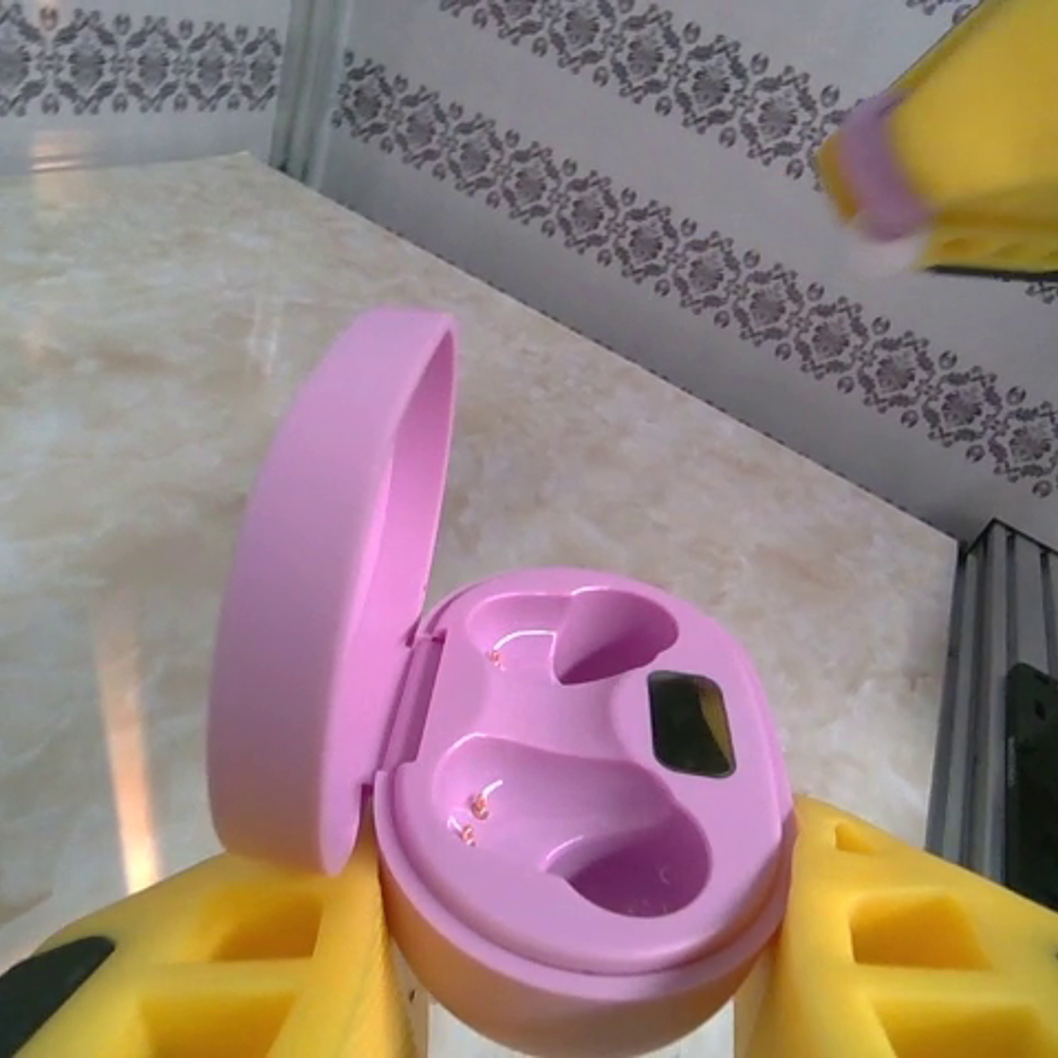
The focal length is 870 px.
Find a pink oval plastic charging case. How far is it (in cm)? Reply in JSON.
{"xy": [558, 750], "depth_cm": 8.3}
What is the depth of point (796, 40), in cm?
64.2
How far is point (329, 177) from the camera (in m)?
0.85
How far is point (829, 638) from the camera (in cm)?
50.5
